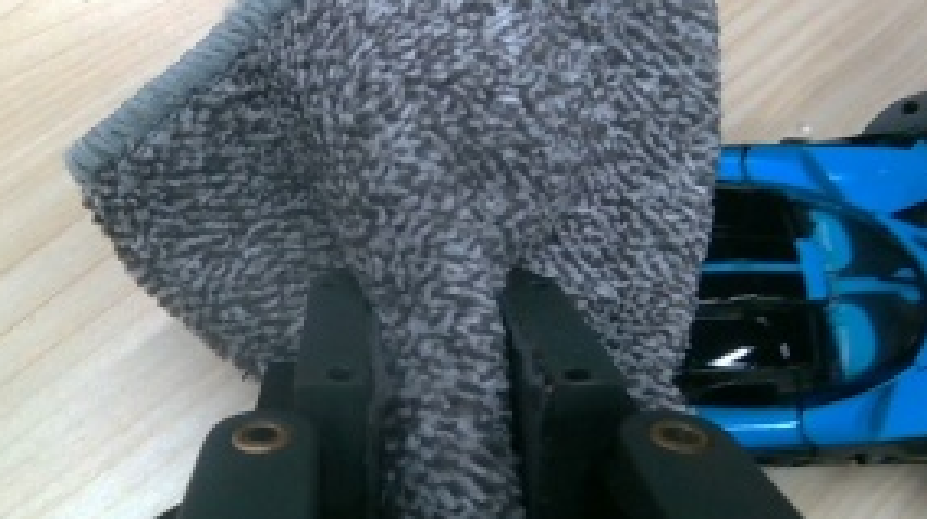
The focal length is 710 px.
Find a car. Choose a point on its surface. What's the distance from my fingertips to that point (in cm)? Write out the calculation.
Where the fingertips would meet: pixel (422, 328), depth ≈ 11.4 cm
Car: pixel (863, 357), depth ≈ 13.3 cm
Forward = object depth - fingertip depth = 13.3 - 11.4 = 1.9 cm
Right of the fingertips ≈ 8.5 cm
Down from the fingertips ≈ 0.7 cm
Straight-line distance = sqrt(forward^2 + right^2 + down^2) = sqrt(1.9^2 + 8.5^2 + 0.7^2) = 8.7 cm
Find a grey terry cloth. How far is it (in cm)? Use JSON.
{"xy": [432, 125], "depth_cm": 8.6}
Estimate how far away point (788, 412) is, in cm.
13.0
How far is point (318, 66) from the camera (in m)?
0.087
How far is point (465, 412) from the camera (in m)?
0.077
